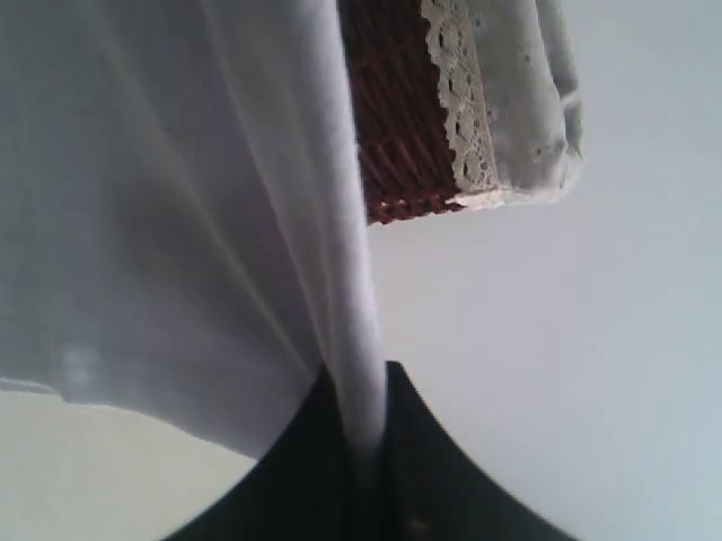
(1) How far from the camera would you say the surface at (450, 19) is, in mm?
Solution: ~302 mm
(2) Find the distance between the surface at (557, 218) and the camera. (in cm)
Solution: ~58.7 cm
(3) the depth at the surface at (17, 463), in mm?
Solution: ~379 mm
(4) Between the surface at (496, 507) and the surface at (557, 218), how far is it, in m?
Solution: ~0.557 m
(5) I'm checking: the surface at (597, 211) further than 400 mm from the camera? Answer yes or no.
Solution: yes
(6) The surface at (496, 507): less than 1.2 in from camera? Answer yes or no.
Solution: no
